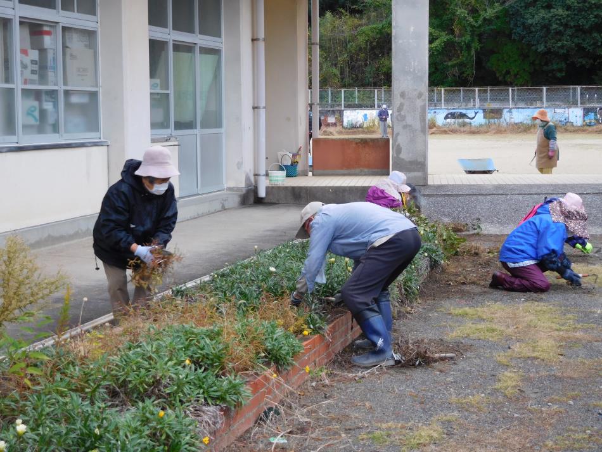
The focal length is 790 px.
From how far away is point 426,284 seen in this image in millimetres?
8562

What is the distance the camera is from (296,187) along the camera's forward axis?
48.4ft

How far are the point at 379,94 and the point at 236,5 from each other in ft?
133

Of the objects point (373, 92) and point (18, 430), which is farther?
point (373, 92)

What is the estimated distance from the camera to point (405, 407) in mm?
4875

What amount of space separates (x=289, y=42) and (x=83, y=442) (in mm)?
14777

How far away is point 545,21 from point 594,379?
2345 inches

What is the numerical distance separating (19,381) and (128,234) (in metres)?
1.87

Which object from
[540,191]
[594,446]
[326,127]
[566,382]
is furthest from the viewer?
[326,127]

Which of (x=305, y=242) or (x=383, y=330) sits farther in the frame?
(x=305, y=242)

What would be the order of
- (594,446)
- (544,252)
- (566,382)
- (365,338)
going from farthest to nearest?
(544,252) → (365,338) → (566,382) → (594,446)

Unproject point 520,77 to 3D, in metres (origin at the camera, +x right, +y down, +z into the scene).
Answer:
(17.55, -11.90, 63.03)

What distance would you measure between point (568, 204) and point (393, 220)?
3.06m

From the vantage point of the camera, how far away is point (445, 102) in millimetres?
53000

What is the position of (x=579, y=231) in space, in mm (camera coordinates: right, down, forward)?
(2848, 52, 8062)

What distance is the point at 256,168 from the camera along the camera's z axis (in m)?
14.6

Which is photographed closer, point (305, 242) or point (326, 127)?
point (305, 242)

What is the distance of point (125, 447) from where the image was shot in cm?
328

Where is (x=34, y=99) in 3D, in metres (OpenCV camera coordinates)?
(-3.23, -1.54, 9.57)

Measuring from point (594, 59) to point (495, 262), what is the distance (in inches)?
2231

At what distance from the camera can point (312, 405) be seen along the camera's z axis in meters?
4.88

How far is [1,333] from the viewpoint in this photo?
4043 mm

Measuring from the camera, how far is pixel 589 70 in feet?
204
